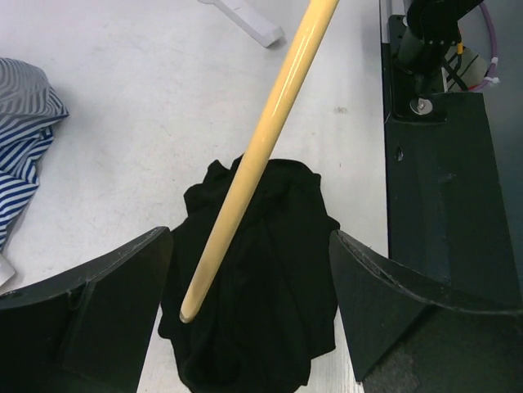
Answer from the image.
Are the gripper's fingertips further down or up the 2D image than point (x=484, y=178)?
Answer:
The gripper's fingertips are further down in the 2D image.
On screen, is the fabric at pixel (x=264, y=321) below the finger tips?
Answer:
Yes.
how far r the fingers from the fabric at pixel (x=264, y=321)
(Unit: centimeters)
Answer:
Looks like 16.2 centimeters.
